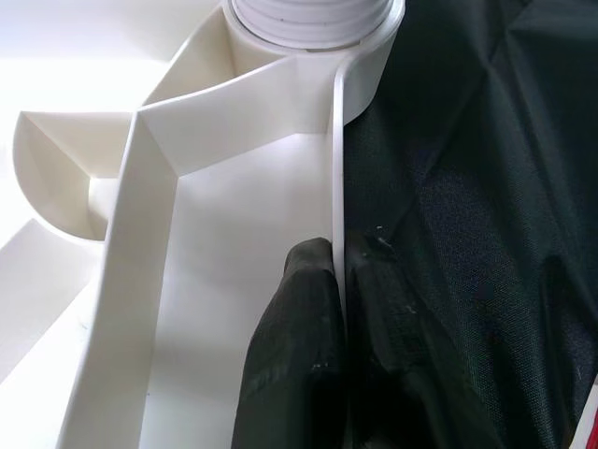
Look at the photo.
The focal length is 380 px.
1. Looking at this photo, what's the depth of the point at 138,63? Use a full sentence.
From the lens, the point at 138,63 is about 0.191 m away.
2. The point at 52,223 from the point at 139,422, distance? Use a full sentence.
distance from the point at 52,223 to the point at 139,422 is roughly 0.077 m
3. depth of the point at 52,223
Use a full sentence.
The camera's distance to the point at 52,223 comes out to 0.137 m.
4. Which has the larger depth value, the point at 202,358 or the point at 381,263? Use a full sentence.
Ranking the point at 202,358 and the point at 381,263 by depth, the farther comes out as the point at 202,358.
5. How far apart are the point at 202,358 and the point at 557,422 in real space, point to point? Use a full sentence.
Between the point at 202,358 and the point at 557,422, the distance is 0.109 m.
